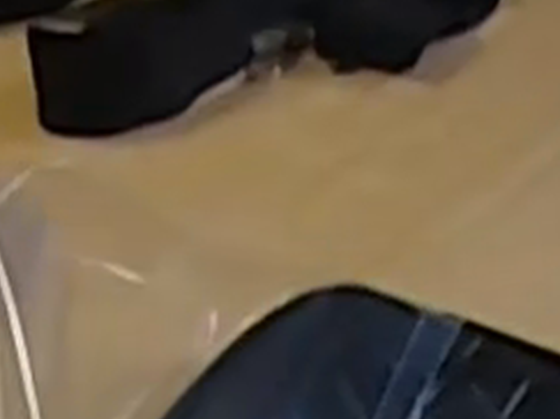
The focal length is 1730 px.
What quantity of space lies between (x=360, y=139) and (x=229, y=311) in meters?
0.10

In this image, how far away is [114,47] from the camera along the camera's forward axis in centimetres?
62.5

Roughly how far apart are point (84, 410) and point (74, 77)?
167 mm

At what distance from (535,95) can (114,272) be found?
0.17 m

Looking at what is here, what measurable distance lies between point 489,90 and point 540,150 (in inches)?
1.55

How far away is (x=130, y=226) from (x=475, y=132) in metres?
0.12

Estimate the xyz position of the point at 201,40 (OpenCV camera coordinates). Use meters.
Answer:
(-0.029, -0.062, 0.631)

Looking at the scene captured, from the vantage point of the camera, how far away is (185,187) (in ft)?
1.88

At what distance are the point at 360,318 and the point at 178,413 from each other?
57mm

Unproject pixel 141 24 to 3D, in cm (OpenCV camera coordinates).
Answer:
(-5.1, -6.8, 63.4)

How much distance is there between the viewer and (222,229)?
55.3 cm

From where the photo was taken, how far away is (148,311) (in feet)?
1.69

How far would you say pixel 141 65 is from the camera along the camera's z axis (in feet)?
2.03

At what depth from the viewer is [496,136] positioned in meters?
0.59

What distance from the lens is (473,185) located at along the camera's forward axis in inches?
22.38

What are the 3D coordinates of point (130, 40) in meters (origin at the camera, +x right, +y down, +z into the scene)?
(-0.055, -0.062, 0.628)

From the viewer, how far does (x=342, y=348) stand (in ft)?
1.50

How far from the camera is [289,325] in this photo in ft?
1.53
